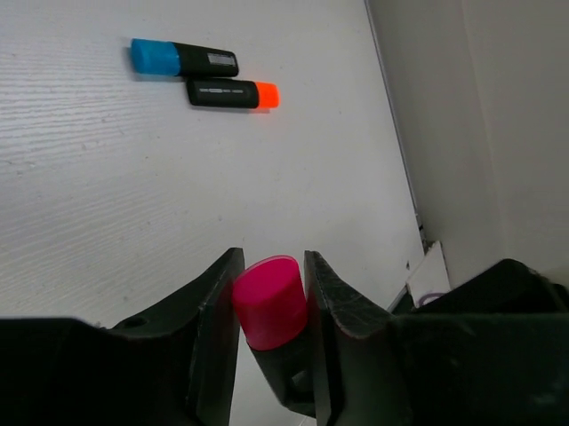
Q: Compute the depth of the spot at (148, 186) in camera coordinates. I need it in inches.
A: 10.6 inches
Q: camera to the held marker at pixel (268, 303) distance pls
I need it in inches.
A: 4.6 inches
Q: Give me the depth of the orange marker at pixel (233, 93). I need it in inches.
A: 12.7 inches
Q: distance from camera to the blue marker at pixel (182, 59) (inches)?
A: 11.1 inches
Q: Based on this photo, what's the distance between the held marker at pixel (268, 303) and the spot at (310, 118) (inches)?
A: 14.1 inches
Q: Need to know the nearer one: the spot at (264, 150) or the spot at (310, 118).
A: The spot at (264, 150)
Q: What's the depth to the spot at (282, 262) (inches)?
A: 5.0 inches
